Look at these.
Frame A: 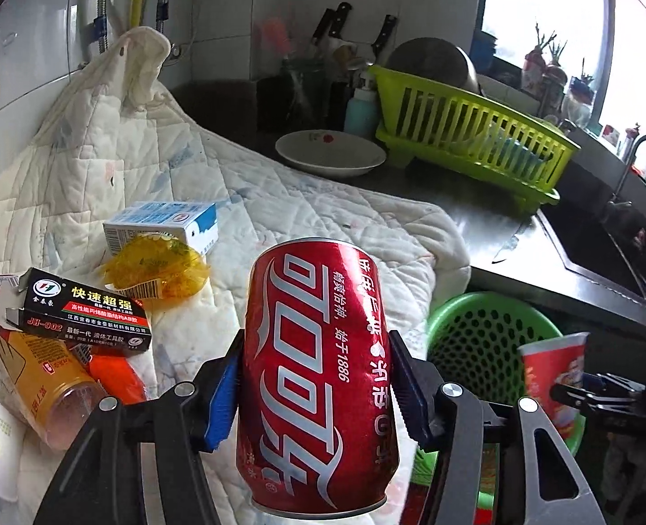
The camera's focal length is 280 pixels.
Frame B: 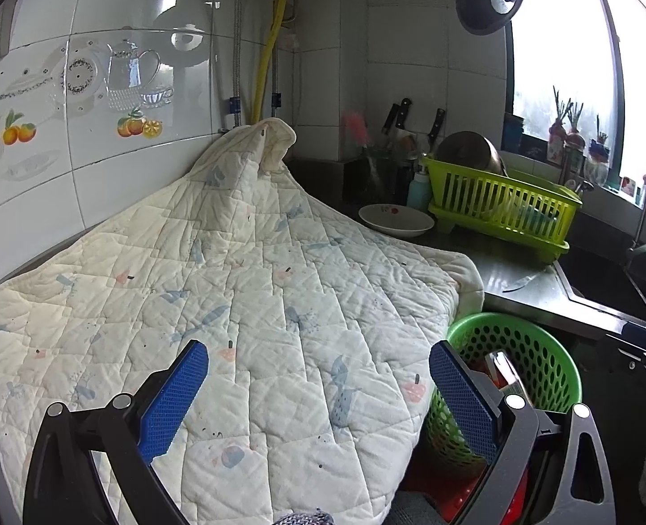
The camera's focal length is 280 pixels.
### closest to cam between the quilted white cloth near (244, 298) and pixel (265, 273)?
the quilted white cloth near (244, 298)

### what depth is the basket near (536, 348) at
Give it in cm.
roughly 37.7 cm

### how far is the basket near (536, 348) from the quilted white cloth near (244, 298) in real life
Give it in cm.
roughly 51.8 cm

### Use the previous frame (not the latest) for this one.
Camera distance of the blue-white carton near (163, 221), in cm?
roughly 21.4 cm

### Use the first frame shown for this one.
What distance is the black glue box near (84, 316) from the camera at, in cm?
roughly 13.5 cm

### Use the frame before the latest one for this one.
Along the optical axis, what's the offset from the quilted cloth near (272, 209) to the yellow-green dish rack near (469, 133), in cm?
roughly 6.2 cm

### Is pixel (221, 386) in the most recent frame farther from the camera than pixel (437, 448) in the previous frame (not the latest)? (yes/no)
yes

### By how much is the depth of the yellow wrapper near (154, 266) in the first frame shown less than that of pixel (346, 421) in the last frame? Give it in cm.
3.4 cm

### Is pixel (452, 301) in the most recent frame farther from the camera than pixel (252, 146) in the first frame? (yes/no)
no

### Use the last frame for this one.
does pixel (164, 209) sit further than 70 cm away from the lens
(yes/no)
no

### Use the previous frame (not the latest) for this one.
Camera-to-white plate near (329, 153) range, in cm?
roughly 47.7 cm

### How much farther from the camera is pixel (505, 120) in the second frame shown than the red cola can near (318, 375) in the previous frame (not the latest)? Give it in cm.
59.1 cm

